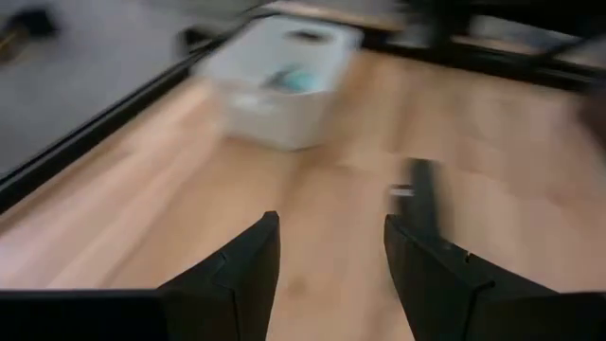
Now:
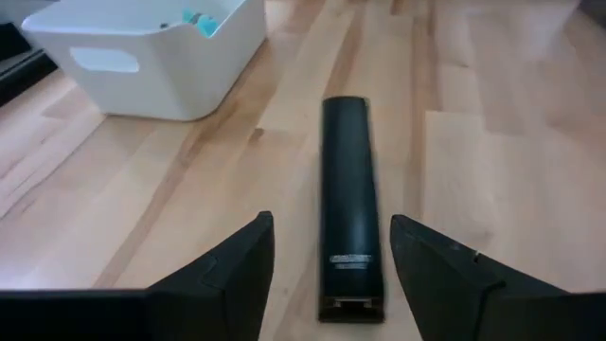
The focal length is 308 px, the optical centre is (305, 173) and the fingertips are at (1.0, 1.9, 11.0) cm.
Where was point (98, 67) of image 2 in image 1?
[242, 107]
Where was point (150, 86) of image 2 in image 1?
[275, 125]
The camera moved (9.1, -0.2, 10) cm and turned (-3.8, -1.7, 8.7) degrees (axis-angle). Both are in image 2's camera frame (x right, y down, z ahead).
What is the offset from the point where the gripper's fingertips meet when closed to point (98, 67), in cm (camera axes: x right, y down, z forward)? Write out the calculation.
Same point in image 1: (242, 107)
Lens distortion: small
Corrected for the turn = (242, 107) rotated by (3.8, 1.7, -8.7) degrees = (240, 96)
Parallax in x = 240 − 98 = 142 px
Pixels from centre = 240 − 305 = -65 px
Depth = (focal length × move right − pixels from centre × move ahead) ÷ parallax = (308 × 9.1 − (-65) × 10) ÷ 142 = (2802.8 − (-650)) ÷ 142 = 3452.8 ÷ 142 = 24.3 cm
Right of the camera ≈ -16.6 cm
Down from the camera ≈ -8.5 cm
From the fingertips = (right, down, depth) − fingertips = (-16.6, -8.5, 24.3) − (1.0, 1.9, 11.0) = (-17.6, -10.4, 13.3) cm
Between the fingers? no
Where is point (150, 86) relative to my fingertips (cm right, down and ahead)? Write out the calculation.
Same point in image 1: (275, 125)
Lens distortion: small
Corrected for the turn = (275, 125) rotated by (3.8, 1.7, -8.7) degrees = (275, 109)
Parallax in x = 275 − 150 = 125 px
Pixels from centre = 275 − 305 = -30 px
Depth = (focal length × move right − pixels from centre × move ahead) ÷ parallax = (308 × 9.1 − (-30) × 10) ÷ 125 = (2802.8 − (-300)) ÷ 125 = 3102.8 ÷ 125 = 24.8 cm
Right of the camera ≈ -12.7 cm
Down from the camera ≈ -7.1 cm
From the fingertips = (right, down, depth) − fingertips = (-12.7, -7.1, 24.8) − (1.0, 1.9, 11.0) = (-13.7, -9.0, 13.8) cm
Between the fingers? no
